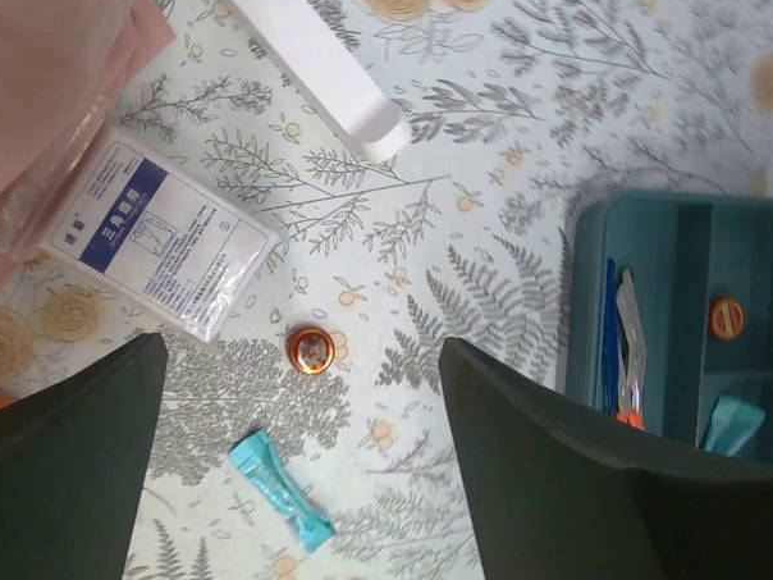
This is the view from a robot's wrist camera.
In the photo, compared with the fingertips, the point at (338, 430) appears lower.
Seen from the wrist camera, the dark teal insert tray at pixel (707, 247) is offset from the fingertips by 24.0 centimeters right.
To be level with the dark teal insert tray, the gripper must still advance 14.4 centimeters.
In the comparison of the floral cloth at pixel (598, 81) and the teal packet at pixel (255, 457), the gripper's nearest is the teal packet.
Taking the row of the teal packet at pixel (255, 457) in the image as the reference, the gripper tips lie above it.
